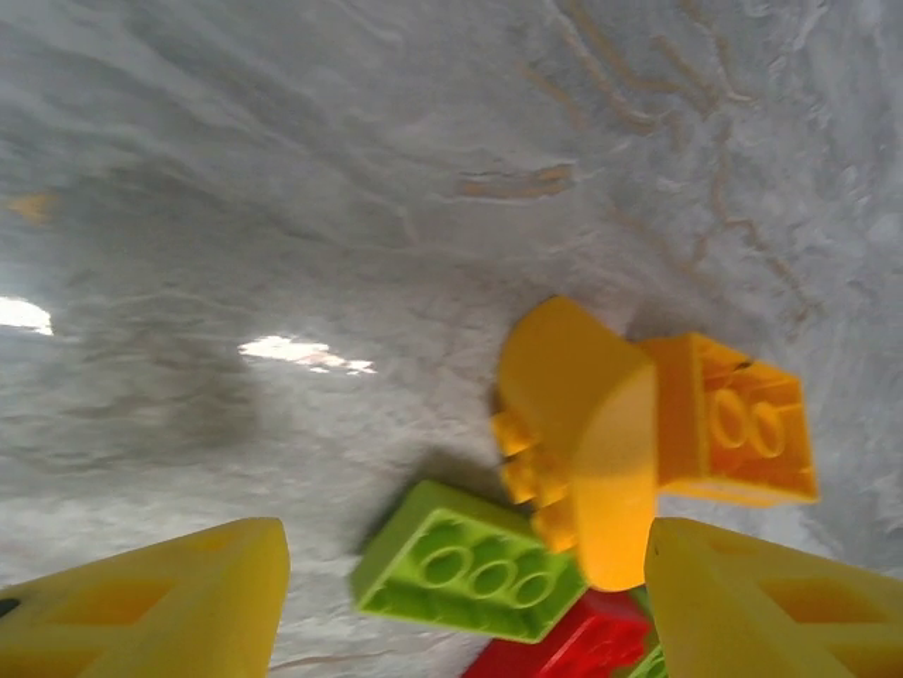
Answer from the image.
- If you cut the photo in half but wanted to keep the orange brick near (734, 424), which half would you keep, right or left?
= right
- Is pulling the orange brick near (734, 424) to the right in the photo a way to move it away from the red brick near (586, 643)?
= yes
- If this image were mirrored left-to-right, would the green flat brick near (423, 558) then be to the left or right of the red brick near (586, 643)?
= right
